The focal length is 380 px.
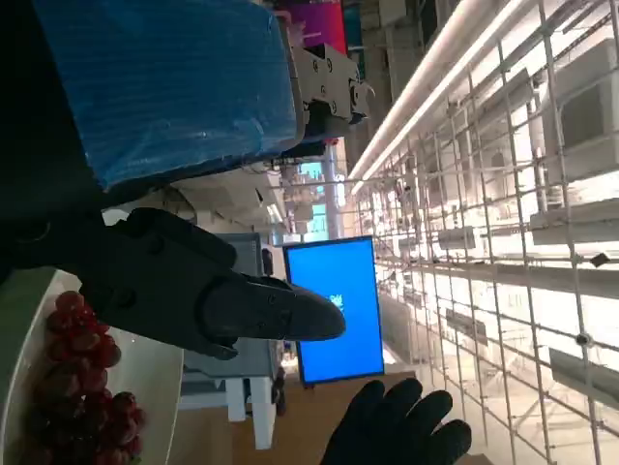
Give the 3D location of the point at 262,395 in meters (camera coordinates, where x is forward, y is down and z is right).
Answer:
(1.433, 0.609, -0.173)

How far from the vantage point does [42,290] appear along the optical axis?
0.699 ft

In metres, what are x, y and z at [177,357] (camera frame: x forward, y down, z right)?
(0.426, 0.139, -0.147)

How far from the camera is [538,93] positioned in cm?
340.2

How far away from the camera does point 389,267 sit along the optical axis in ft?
21.170

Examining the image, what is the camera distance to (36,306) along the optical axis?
0.672 feet

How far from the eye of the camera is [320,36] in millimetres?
1979

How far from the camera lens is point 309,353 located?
67.55 inches

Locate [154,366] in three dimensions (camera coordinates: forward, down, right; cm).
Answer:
(41.6, 14.5, -17.0)

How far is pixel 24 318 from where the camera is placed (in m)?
0.200

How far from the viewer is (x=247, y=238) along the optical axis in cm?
120.9

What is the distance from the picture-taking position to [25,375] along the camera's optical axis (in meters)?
0.264
